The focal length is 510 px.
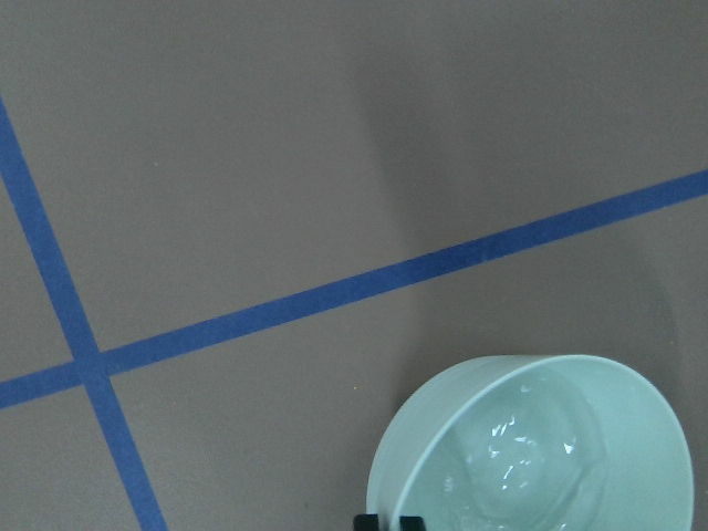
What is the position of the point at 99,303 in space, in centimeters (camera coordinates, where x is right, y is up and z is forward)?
(-9.8, -1.4, 19.8)

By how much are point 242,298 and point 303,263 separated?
28 mm

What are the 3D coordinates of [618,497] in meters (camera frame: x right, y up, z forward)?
(0.105, -0.091, 0.203)

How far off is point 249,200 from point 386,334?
7.7cm

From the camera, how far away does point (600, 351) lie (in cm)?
22.0

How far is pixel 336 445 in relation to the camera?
0.708 ft

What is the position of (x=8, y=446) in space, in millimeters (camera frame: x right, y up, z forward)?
(-138, -71, 203)

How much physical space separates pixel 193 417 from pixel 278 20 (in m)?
0.158

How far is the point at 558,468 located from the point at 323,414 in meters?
0.098

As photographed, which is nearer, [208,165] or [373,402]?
[208,165]

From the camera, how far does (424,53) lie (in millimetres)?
195

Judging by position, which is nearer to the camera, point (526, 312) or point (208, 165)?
point (208, 165)

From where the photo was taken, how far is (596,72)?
0.201 meters

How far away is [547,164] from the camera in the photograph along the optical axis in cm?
20.5

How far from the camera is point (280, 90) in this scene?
192 millimetres

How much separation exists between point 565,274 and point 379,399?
0.093 metres

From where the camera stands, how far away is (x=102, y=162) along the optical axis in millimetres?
190

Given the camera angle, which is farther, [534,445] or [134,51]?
[534,445]

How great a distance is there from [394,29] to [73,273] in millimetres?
153

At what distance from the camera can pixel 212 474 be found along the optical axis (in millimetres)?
213

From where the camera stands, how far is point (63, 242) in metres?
0.194
